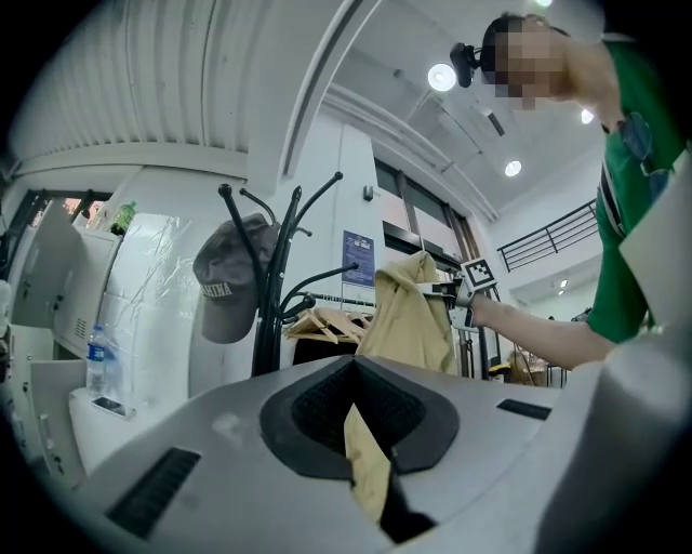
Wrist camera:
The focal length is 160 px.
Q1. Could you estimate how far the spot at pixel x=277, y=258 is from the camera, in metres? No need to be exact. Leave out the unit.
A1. 0.35

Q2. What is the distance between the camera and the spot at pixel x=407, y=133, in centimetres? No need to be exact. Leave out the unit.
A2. 246

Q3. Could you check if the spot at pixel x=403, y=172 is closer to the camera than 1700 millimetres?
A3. Nope

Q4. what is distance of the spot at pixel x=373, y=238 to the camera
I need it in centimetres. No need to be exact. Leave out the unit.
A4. 146

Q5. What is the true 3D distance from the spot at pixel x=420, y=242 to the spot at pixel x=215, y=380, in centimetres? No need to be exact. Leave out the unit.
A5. 258

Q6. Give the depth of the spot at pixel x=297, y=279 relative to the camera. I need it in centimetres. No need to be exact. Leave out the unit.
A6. 104

